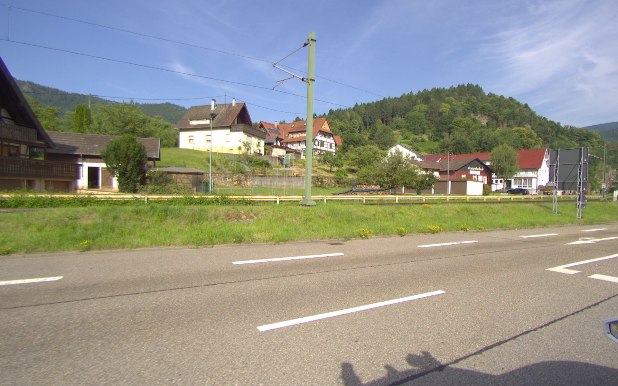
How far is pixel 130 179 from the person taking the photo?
2820 cm

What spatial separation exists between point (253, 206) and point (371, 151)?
4952cm

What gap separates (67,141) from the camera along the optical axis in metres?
29.4

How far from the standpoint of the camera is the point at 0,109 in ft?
78.7

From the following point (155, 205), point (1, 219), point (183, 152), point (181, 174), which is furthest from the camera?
point (183, 152)

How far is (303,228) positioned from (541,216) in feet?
52.7

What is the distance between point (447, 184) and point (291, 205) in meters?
46.9

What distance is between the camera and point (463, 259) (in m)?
7.02

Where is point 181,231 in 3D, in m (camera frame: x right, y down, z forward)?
(-3.57, 0.96, 8.72)

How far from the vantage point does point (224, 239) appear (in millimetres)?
8872

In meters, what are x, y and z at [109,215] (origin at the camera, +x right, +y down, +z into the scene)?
(-5.70, 0.54, 8.96)

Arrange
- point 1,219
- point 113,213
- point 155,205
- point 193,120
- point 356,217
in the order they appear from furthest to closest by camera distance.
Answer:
point 193,120 → point 356,217 → point 155,205 → point 113,213 → point 1,219

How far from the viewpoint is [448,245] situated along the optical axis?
8809 millimetres

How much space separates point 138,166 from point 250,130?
3282 centimetres

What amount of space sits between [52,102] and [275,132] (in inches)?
1556

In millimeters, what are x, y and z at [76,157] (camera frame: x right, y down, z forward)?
(-22035, -3430, 29717)

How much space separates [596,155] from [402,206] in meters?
45.0

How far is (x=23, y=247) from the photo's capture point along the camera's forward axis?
22.0ft

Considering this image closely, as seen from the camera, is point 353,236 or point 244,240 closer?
point 244,240

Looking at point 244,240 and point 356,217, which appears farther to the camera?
point 356,217

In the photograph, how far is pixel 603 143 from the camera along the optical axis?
43.0 meters

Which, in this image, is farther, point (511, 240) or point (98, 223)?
point (511, 240)

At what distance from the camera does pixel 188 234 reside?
8768 mm
